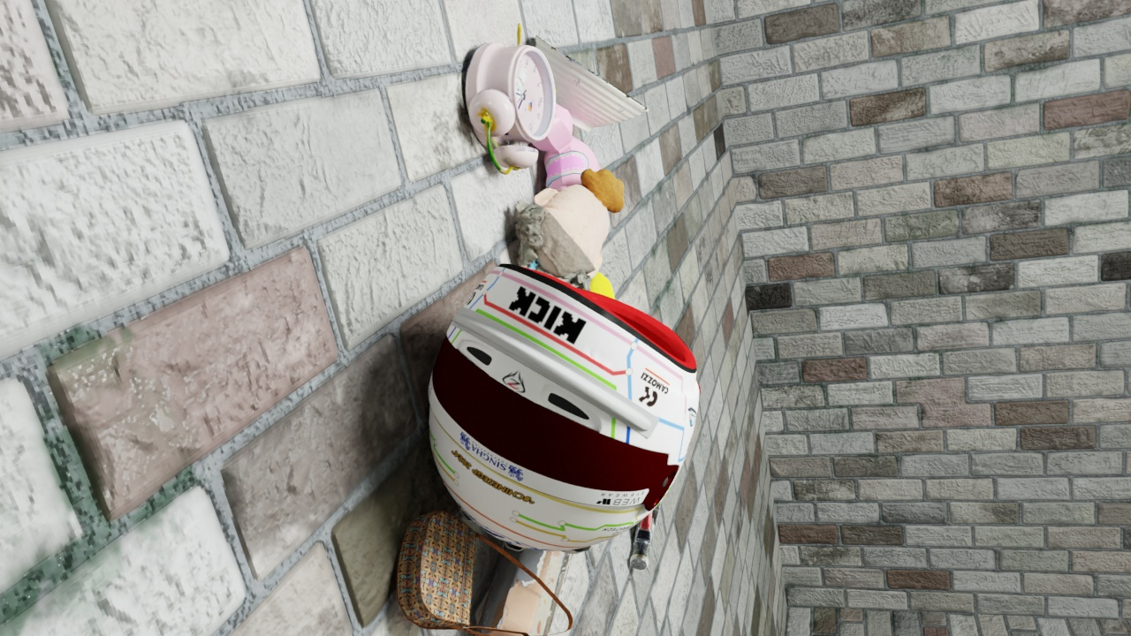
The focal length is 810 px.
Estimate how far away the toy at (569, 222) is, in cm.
97.0
